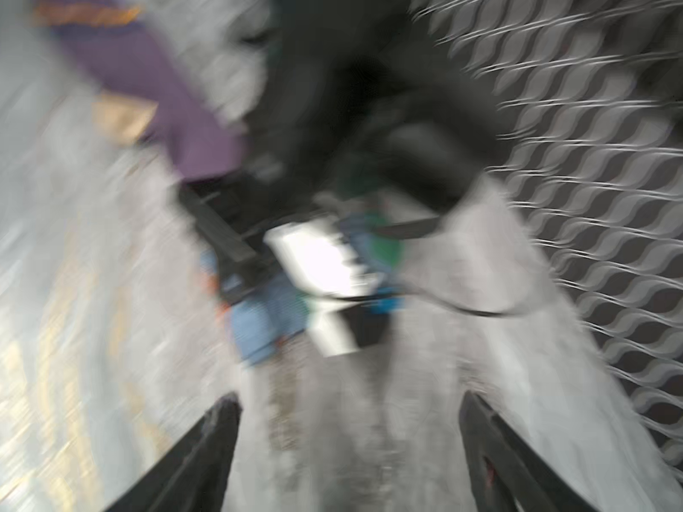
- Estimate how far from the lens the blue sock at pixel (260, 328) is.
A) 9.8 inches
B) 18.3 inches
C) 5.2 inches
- A
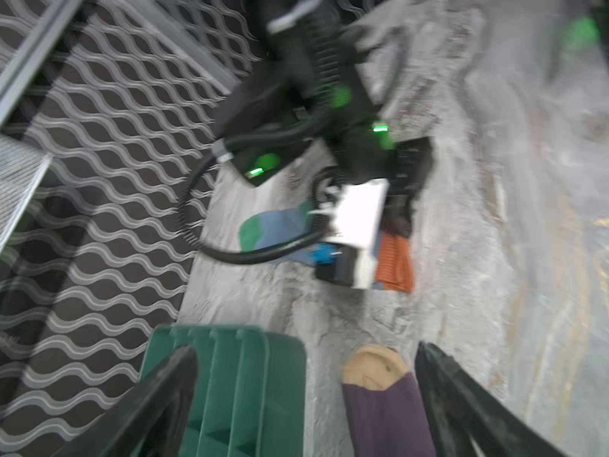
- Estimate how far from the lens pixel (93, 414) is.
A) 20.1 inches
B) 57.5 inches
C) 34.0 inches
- A
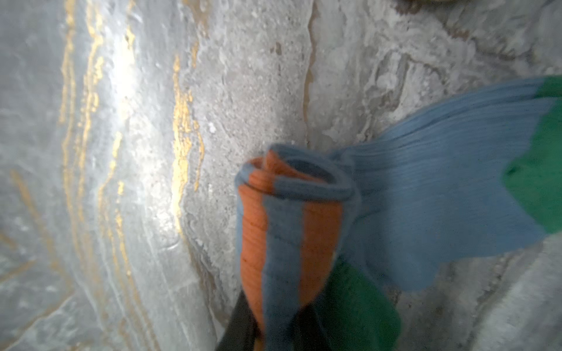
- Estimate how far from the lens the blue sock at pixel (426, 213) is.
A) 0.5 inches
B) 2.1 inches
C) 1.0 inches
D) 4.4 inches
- D
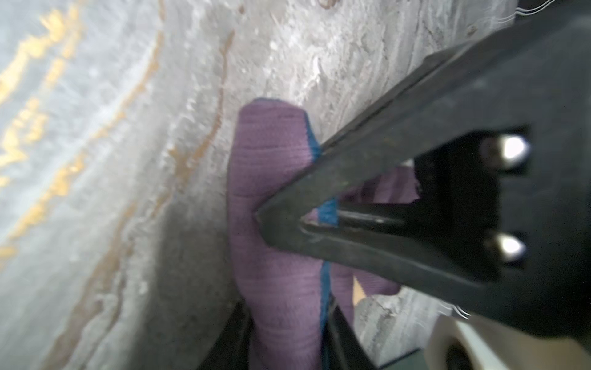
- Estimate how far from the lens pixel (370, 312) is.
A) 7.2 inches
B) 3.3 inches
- A
